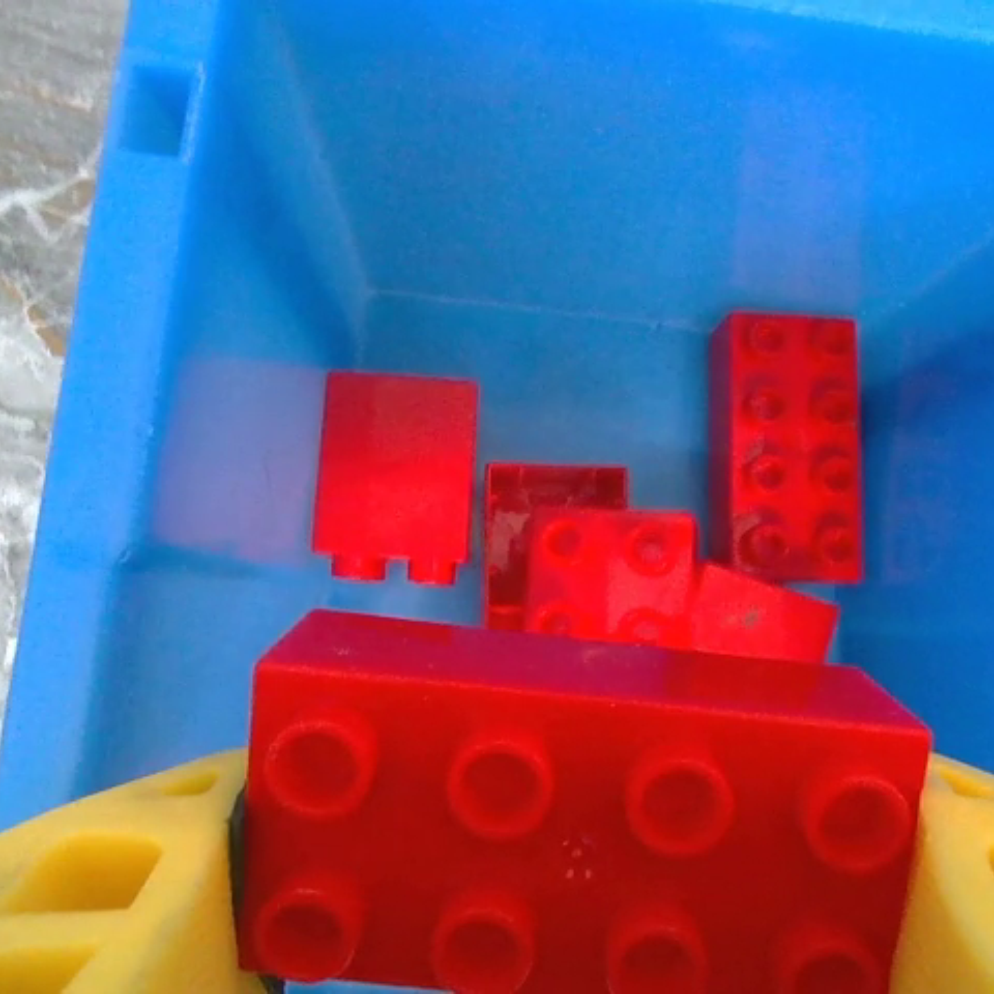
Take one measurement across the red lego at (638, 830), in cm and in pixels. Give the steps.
True size ~ 6.0 cm
Edge pixels: (247, 789), (910, 860)
Size in pixels = sqrt((910 - 247)**2 + (860 - 789)**2) = 667 px
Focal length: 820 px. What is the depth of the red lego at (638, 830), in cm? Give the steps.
Depth = focal length * true size / size in pixels = 820 * 6.0 / 667 = 7.4 cm
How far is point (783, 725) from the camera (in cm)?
7.2
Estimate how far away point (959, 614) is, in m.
0.15
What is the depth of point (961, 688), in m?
0.15
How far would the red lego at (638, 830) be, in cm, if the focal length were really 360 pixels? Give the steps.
Depth = focal length * true size / size in pixels = 360 * 6.0 / 667 = 3.2 cm
